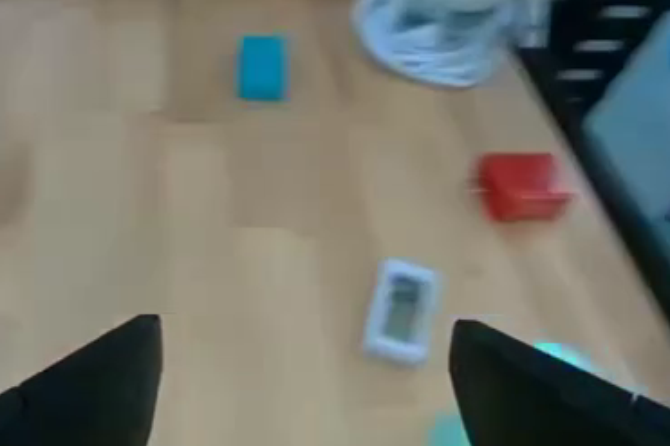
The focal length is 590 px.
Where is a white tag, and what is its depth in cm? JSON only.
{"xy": [401, 307], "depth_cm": 36.2}
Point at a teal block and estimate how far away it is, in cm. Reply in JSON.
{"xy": [262, 64], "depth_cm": 47.4}
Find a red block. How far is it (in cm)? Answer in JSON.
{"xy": [521, 186], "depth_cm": 41.4}
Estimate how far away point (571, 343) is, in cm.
37.4
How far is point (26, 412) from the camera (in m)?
0.067
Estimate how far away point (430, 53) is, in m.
0.500
